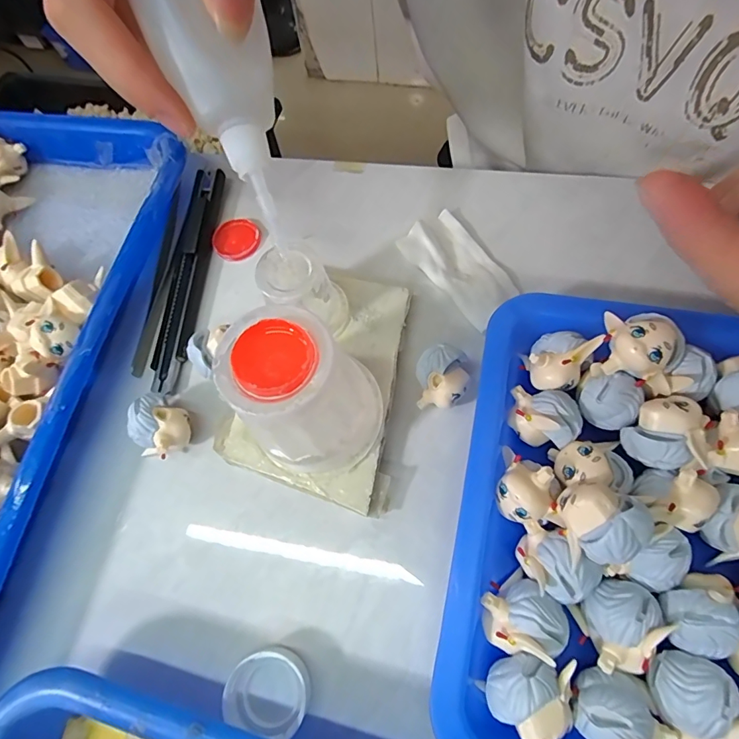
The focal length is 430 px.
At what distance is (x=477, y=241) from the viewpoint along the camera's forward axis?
0.739ft

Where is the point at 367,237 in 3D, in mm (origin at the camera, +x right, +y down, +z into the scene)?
(0, -71, 237)

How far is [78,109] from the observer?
0.687 m

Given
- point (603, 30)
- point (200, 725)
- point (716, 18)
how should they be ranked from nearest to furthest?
point (200, 725) < point (716, 18) < point (603, 30)

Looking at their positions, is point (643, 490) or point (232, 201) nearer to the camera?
point (643, 490)

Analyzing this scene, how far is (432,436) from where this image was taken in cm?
19.2

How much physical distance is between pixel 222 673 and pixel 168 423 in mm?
104

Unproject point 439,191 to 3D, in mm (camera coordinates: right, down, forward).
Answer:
(39, -98, 242)

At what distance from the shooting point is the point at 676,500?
14.2 cm

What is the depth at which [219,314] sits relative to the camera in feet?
0.758

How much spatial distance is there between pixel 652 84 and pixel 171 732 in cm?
34.2

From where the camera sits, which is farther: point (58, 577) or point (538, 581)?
point (58, 577)

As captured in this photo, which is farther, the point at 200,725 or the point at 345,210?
the point at 345,210

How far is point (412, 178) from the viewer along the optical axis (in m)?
0.247

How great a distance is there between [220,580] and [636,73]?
1.032ft

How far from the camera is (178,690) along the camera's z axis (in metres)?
0.166

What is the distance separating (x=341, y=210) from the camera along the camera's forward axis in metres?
0.248

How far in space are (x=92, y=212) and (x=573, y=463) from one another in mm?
287

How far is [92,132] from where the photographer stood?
25.9cm

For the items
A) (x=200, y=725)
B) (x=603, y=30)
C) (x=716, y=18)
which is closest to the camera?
(x=200, y=725)

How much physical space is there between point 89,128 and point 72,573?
239 mm

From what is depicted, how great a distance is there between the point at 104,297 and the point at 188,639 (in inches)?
6.10

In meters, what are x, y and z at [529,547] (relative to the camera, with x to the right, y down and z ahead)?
(0.059, 0.065, 0.152)
